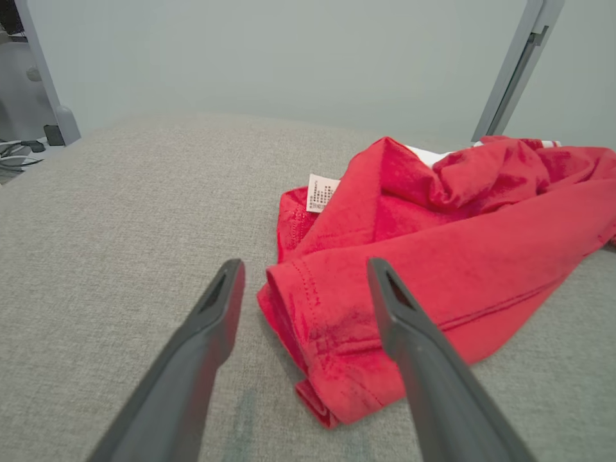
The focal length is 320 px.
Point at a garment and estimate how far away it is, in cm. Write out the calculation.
Pixel: (486, 222)
Endpoints: (395, 141), (497, 349)
Span in pixels = √((497 - 395)² + (349 - 141)²) = 232 px
Physical span ≈ 14.1 cm
Distance = focal length × physical span / span in pixels = 320 × 14.1 / 232 = 19.4 cm
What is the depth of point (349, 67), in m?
0.625
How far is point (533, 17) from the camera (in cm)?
56.3
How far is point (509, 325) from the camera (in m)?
0.175
